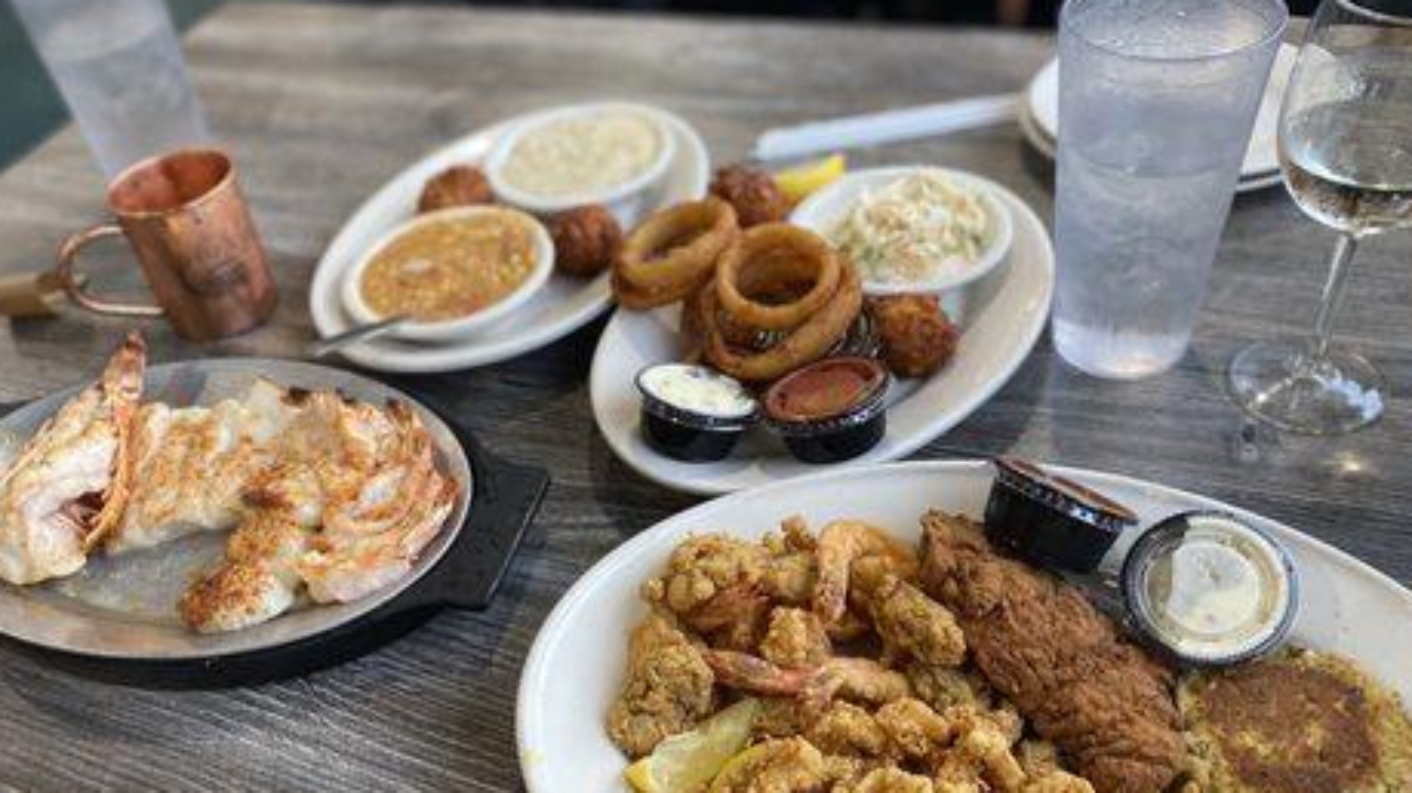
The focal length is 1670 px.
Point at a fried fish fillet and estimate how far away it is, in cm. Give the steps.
Position in the image: (1056, 662)
Opposite edges: (924, 517), (1170, 782)
Size in pixels = sqrt((1170 - 924)**2 + (782 - 517)**2) = 362 px
Physical size ~ 12.1 cm
Depth = focal length * physical size / size in pixels = 1670 * 12.1 / 362 = 55.8 cm
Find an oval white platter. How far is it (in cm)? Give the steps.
Position in the image: (912, 401)
Opposite edges: (604, 437), (1047, 308)
Size in pixels = sqrt((1047 - 604)**2 + (437 - 308)**2) = 461 px
Physical size ~ 19.3 cm
Depth = focal length * physical size / size in pixels = 1670 * 19.3 / 461 = 69.9 cm
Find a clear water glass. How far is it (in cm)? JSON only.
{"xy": [1152, 155], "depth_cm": 64.5}
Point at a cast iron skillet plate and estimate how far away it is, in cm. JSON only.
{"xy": [161, 573], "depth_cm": 64.9}
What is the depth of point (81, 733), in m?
0.619
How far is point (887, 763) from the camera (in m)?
0.549
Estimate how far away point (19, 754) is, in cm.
61.6
